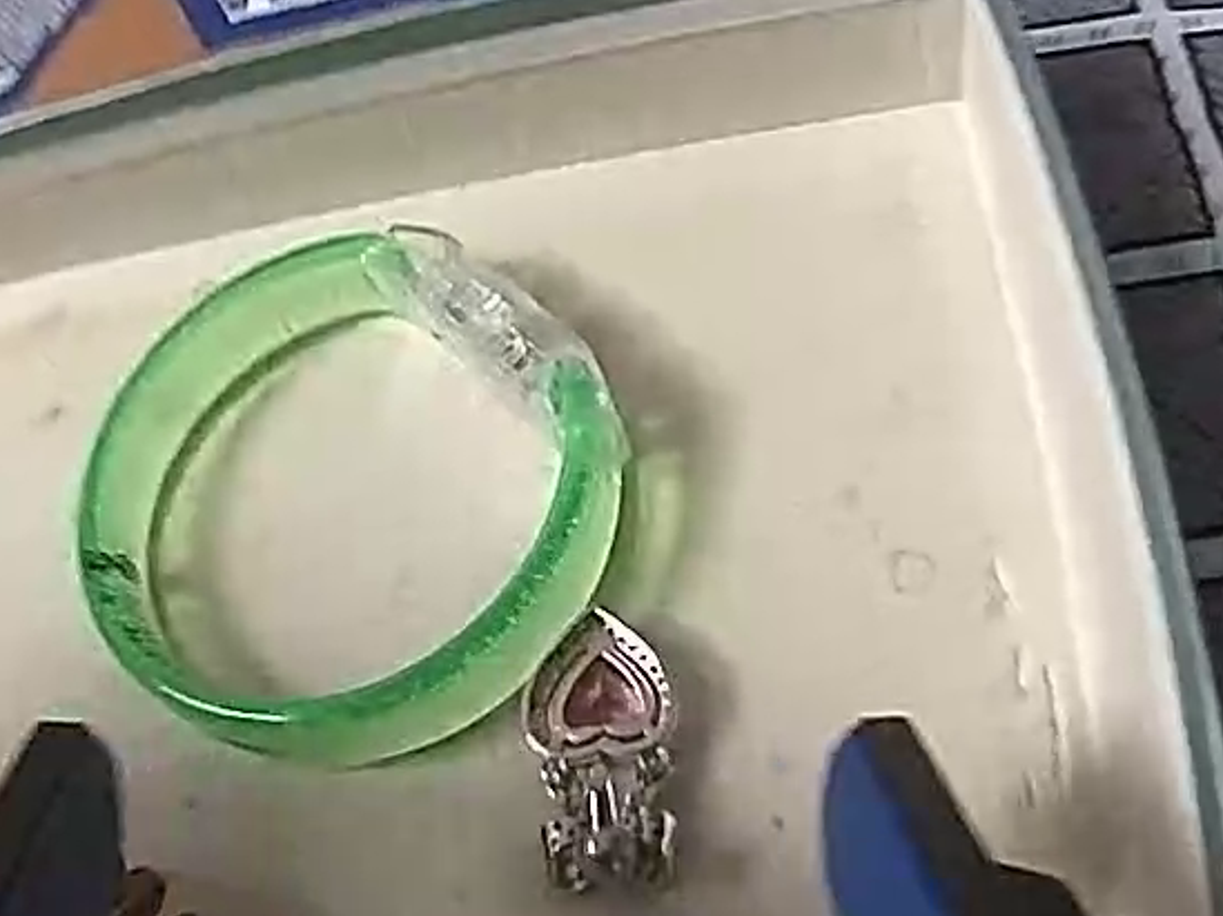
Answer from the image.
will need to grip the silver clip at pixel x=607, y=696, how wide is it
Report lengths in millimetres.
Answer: About 16 millimetres, judging by the image.
